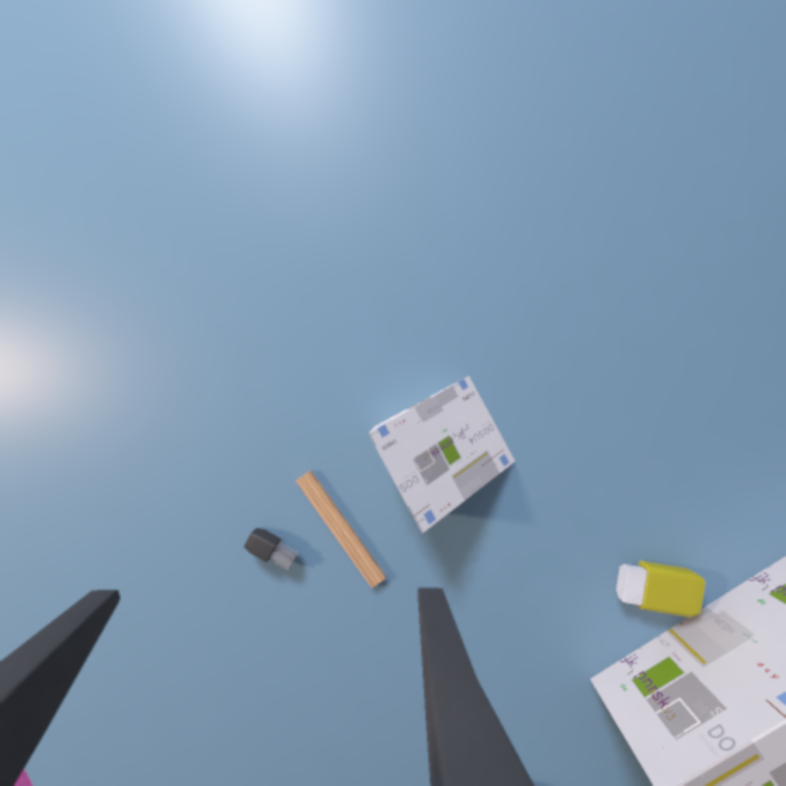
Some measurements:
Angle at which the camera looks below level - 87°
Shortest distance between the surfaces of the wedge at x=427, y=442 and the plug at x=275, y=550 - 8.8 centimetres
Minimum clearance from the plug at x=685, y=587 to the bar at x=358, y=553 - 15.5 centimetres
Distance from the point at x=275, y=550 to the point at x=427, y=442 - 12.8 centimetres
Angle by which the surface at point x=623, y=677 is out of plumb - 0°
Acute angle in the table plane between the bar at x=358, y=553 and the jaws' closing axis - 54°
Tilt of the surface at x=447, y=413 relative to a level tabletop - 32°
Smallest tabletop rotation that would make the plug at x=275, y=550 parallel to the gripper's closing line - 28°
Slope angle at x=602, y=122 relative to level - 0°
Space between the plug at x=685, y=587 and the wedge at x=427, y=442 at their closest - 9.7 centimetres
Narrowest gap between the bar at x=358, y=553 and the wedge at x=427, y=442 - 4.7 centimetres
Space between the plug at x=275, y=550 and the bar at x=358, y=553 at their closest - 2.8 centimetres
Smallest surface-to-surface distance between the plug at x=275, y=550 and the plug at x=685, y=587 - 21.6 centimetres
